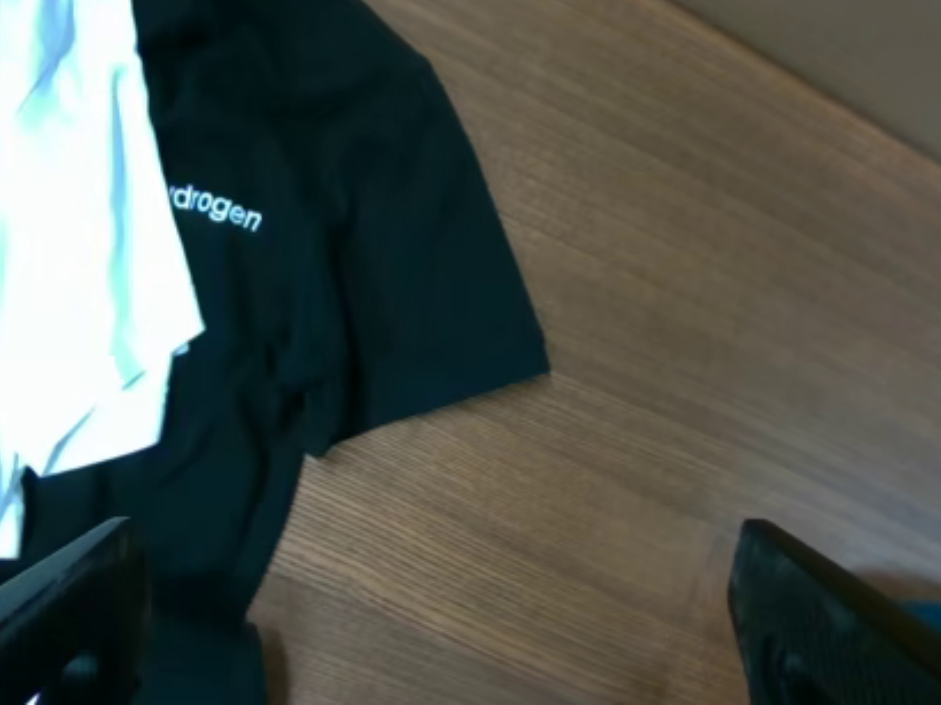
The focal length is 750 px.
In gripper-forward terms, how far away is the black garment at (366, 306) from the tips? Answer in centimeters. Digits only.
25.0

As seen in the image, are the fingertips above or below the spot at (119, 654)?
above

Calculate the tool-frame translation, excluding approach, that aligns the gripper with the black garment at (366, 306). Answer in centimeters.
left 3.9, down 9.2

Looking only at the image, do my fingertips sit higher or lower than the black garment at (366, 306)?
lower

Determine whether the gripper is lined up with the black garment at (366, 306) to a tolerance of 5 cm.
no

